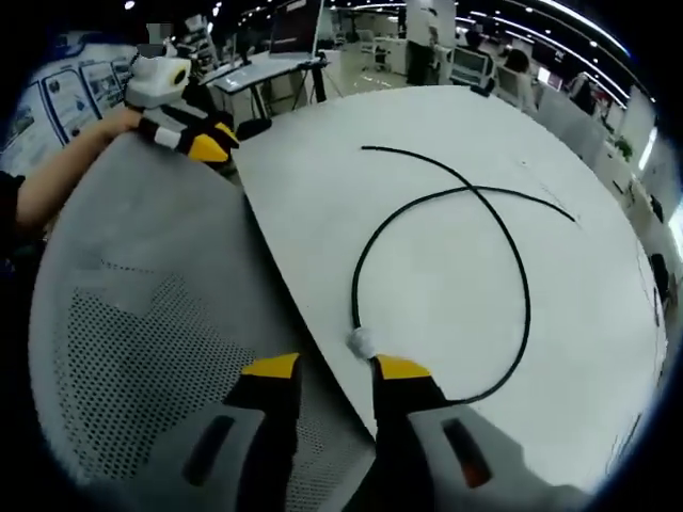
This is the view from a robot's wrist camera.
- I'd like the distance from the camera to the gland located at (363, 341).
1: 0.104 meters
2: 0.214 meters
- 2
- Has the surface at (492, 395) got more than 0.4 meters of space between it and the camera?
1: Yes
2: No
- 2
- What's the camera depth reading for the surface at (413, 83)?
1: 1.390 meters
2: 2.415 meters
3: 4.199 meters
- 2
